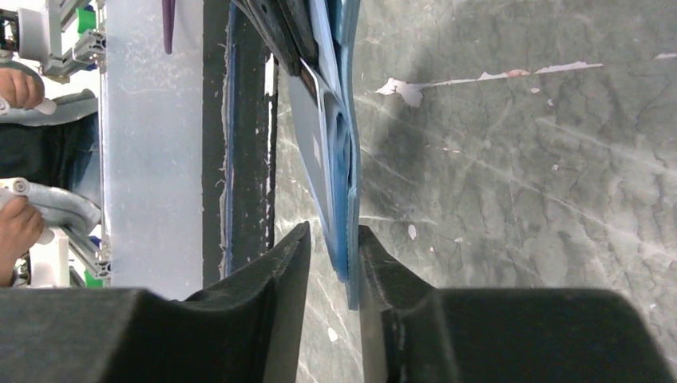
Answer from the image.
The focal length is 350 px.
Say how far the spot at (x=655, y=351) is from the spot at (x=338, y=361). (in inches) Around 9.7 inches.
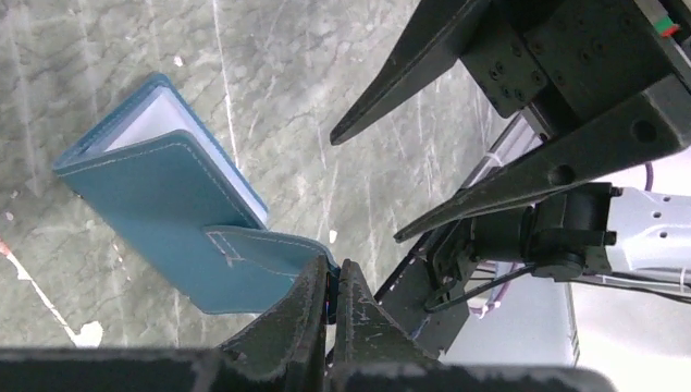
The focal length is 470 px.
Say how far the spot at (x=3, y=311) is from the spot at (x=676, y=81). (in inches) Around 10.2 inches.
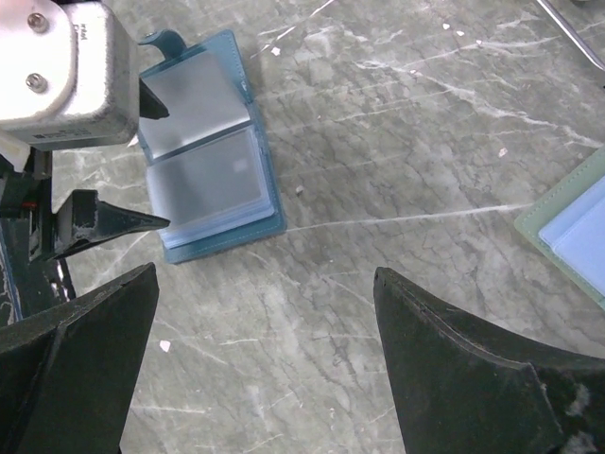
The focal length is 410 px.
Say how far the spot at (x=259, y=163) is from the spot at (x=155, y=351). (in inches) Around 6.7 inches.
